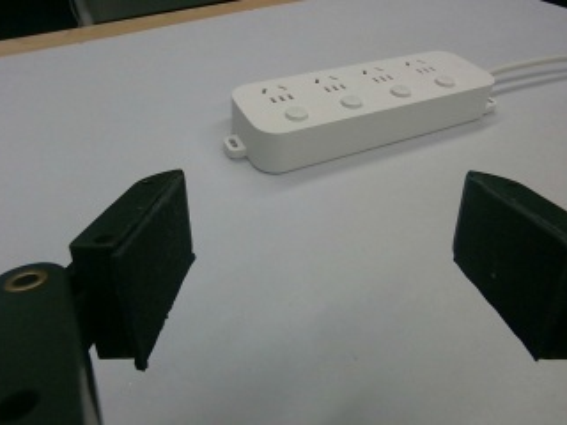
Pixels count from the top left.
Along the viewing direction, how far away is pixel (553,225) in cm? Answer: Roughly 7.6 cm
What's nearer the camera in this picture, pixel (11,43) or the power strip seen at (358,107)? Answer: The power strip seen at (358,107)
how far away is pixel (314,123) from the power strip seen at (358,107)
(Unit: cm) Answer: Roughly 3.8 cm
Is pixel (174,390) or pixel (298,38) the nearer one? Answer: Pixel (174,390)
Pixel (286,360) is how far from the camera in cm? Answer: Roughly 16.5 cm
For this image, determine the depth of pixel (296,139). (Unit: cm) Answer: Roughly 24.2 cm
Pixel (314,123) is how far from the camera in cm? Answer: Roughly 24.3 cm
